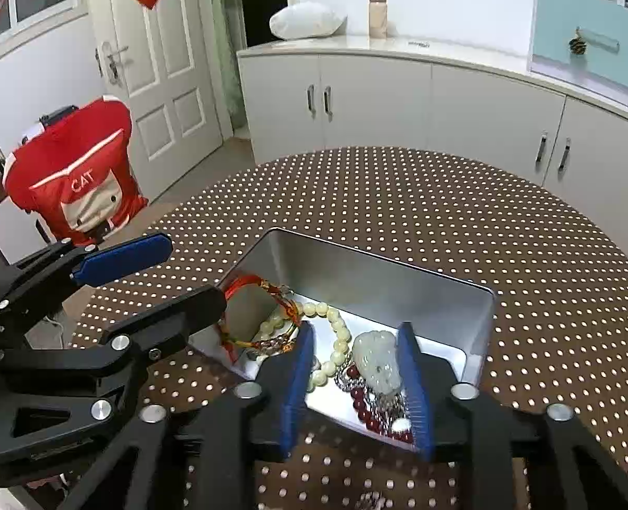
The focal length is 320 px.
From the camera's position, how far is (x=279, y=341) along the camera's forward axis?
208 millimetres

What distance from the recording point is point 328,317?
219 mm

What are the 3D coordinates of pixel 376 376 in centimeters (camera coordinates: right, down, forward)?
(3.5, 7.1, 17.6)

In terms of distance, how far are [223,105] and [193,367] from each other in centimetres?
228.9

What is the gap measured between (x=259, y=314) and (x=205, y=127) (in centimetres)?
215.9

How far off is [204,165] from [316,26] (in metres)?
1.240

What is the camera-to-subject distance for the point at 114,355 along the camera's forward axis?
0.286ft

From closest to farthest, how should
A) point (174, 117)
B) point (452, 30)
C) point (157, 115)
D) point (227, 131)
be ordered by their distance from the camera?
point (452, 30) → point (157, 115) → point (174, 117) → point (227, 131)

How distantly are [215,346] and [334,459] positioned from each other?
0.094 m

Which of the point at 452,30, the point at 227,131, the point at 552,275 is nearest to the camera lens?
the point at 552,275

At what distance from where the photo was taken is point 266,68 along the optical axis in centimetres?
102.8

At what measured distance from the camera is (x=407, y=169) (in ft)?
1.193

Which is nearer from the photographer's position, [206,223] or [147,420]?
[147,420]

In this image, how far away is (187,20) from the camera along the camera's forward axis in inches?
59.59

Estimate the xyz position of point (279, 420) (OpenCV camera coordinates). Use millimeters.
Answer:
(-9, 41, 72)

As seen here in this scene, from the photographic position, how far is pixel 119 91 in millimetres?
1314

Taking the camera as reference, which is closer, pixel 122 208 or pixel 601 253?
pixel 601 253

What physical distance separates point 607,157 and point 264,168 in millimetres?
836

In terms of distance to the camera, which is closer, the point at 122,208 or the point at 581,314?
the point at 581,314

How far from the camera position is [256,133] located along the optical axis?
1.273 m

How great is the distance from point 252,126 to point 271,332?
121.8cm

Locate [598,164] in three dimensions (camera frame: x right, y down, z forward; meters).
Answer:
(0.734, -0.241, 0.567)

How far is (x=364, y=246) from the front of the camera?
27.7cm
